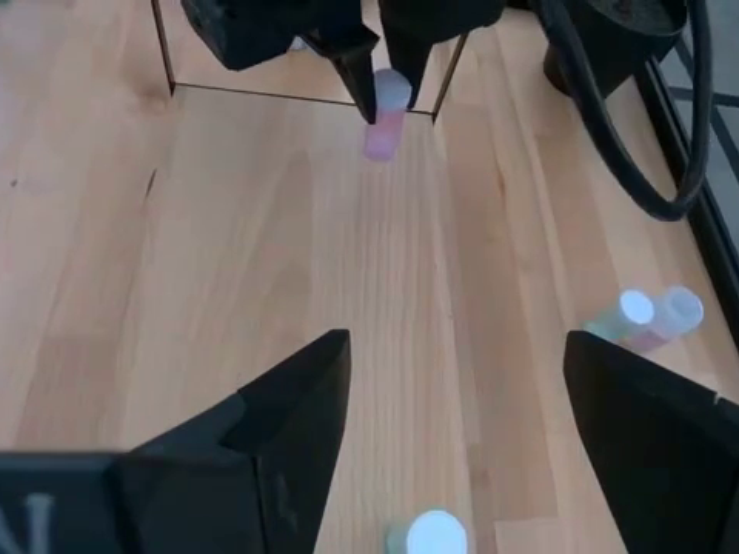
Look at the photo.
Relative to the gripper in the camera image, which side does the small bottle at (678, 317) leave unoccupied, left or right? Left.
If each half of the frame held a separate inventory, which half's inventory, left or right, would contain the small bottle at (678, 317)? Right.
